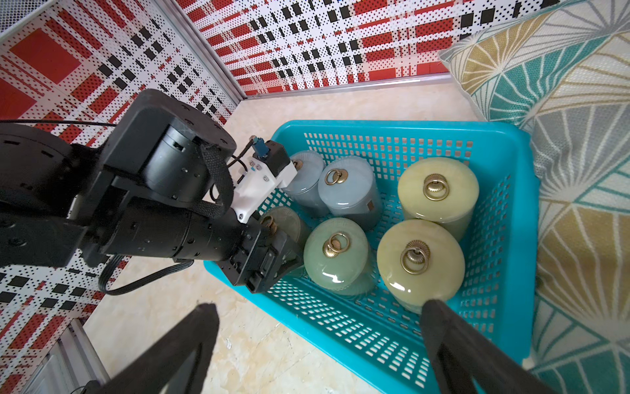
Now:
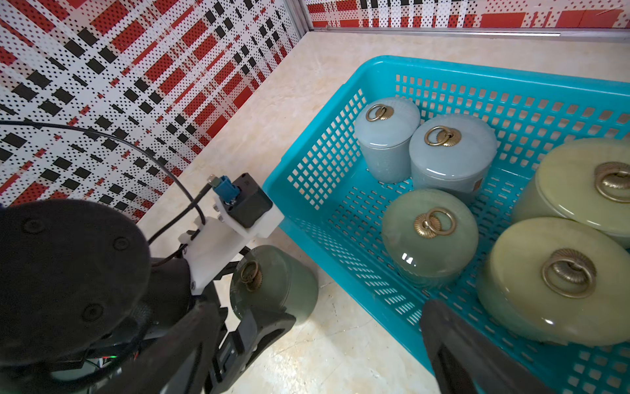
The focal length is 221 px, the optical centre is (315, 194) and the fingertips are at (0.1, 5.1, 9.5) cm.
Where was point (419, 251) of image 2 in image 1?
[332, 269]
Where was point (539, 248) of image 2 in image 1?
[399, 244]
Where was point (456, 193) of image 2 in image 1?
[357, 215]
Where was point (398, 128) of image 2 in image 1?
[310, 174]
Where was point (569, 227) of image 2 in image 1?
[414, 224]
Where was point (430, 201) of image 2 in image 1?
[332, 228]
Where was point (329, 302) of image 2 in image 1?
[284, 338]
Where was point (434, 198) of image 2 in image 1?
[334, 225]
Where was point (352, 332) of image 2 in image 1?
[306, 359]
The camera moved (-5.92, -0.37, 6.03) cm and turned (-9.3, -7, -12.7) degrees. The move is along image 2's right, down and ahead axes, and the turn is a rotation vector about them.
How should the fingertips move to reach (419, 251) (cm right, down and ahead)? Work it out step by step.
Same point in image 1: (332, 269)
Lens distortion: small
Without the rotation = (332, 269) rotated by (9.3, 7, 12.7) degrees = (345, 236)
Parallax in x = 345 − 419 = -74 px
Pixels from centre = 345 − 315 = 30 px
Depth = (focal length × move right − pixels from centre × move ahead) ÷ parallax = (221 × (-5.92) − 30 × 6.03) ÷ (-74) = (-1308.32 − 180.9) ÷ (-74) = -1489.22 ÷ (-74) = 20.1 cm
Right of the camera ≈ 9.4 cm
Down from the camera ≈ 4.9 cm
From the fingertips = (right, down, depth) − fingertips = (9.4, 4.9, 20.1) − (0.1, 5.1, 9.5) = (9.3, -0.2, 10.6) cm
Would closing now pinch that exact spot? no
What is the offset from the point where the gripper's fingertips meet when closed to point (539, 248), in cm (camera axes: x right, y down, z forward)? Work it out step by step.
Same point in image 1: (399, 244)
Lens distortion: small
Without the rotation = (399, 244) rotated by (9.3, 7, 12.7) degrees = (419, 230)
Parallax in x = 419 − 539 = -120 px
Pixels from centre = 419 − 315 = 104 px
Depth = (focal length × move right − pixels from centre × move ahead) ÷ parallax = (221 × (-5.92) − 104 × 6.03) ÷ (-120) = (-1308.32 − 627.12) ÷ (-120) = -1935.44 ÷ (-120) = 16.1 cm
Right of the camera ≈ 16.4 cm
Down from the camera ≈ 3.7 cm
From the fingertips = (right, down, depth) − fingertips = (16.4, 3.7, 16.1) − (0.1, 5.1, 9.5) = (16.3, -1.4, 6.6) cm
Would closing now pinch that exact spot? no
